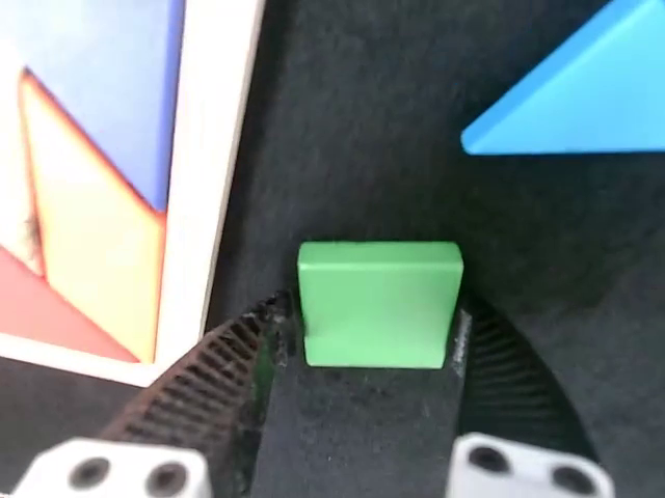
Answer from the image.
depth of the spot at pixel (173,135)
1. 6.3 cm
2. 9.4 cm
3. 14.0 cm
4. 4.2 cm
2.
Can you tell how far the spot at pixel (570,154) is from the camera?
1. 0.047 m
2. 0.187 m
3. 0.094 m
3.
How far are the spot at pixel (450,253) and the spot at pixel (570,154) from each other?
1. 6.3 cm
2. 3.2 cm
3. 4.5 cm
2.
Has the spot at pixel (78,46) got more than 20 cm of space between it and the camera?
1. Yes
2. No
2.
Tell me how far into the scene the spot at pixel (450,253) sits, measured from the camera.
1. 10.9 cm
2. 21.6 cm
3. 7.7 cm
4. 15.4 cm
1.
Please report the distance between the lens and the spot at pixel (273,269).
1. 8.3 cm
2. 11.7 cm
2.
